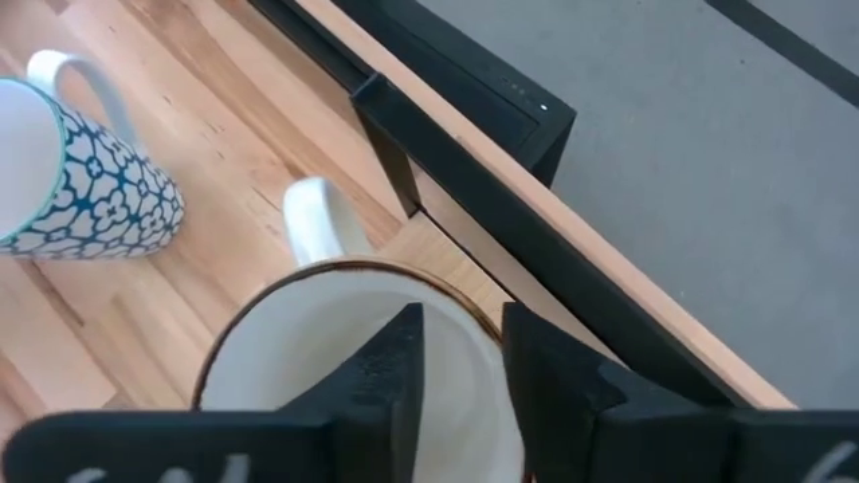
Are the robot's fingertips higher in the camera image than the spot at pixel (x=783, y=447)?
Yes
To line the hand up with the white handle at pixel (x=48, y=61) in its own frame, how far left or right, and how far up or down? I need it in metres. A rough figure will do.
Left by 0.20m and up by 0.07m
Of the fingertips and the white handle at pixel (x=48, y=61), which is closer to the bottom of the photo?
The fingertips
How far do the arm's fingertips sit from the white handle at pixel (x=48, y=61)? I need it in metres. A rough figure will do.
0.26m
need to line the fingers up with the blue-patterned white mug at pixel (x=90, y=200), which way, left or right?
Left
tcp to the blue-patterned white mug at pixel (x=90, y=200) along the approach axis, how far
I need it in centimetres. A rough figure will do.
11cm
